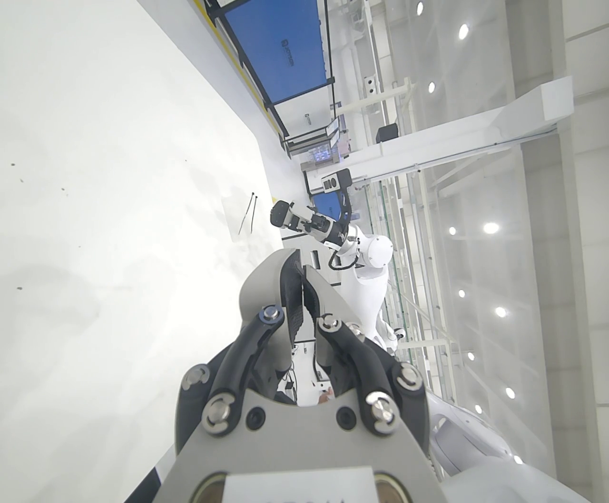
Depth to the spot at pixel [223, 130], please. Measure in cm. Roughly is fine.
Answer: 50 centimetres
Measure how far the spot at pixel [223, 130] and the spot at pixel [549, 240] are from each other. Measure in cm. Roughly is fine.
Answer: 360 centimetres
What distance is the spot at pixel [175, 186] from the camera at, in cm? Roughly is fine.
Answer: 32 centimetres
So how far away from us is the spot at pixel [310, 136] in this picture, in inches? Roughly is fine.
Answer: 136 inches
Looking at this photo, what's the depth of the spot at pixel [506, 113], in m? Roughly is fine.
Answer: 2.33 metres
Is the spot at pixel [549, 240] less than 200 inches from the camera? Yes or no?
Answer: Yes
